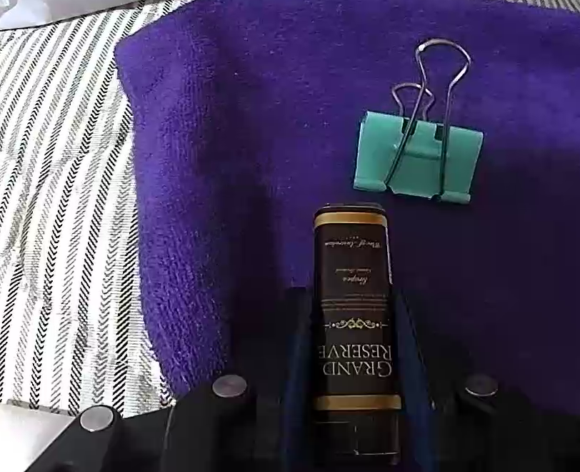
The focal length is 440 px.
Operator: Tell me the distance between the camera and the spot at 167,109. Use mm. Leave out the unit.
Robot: 127
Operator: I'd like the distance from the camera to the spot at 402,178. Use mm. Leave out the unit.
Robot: 144
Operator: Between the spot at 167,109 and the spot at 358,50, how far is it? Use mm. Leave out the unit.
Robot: 79
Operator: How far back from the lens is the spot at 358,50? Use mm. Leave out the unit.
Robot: 158
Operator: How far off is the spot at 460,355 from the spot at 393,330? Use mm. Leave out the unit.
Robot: 29
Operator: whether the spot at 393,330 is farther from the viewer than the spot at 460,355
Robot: yes
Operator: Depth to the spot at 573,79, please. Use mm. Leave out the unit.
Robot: 172
